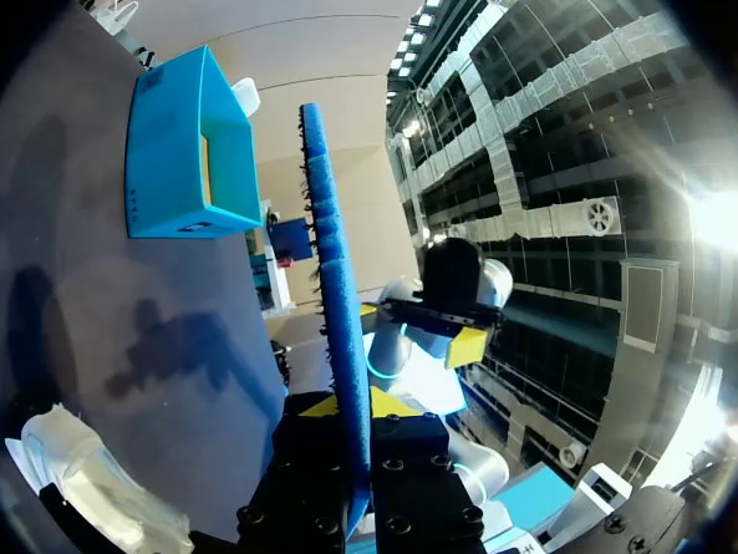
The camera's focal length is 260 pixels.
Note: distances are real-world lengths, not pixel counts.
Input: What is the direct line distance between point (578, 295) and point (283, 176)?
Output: 458 cm.
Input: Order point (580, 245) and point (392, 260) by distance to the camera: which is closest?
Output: Point (392, 260).
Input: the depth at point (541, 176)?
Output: 350 cm.
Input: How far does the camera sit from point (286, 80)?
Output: 176 cm.
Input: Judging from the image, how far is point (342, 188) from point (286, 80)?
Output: 122 cm.
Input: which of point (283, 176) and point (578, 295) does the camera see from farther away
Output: Point (578, 295).
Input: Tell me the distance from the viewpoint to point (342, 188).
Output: 247 cm.
